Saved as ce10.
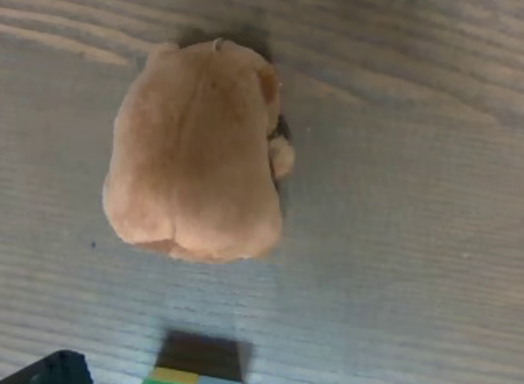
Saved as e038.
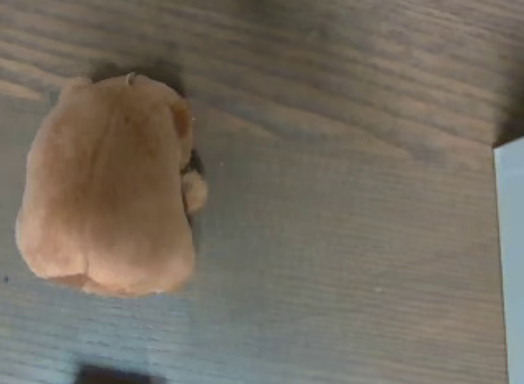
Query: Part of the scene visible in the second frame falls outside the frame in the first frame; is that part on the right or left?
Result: Right.
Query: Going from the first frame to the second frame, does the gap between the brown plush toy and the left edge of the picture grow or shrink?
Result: Shrink.
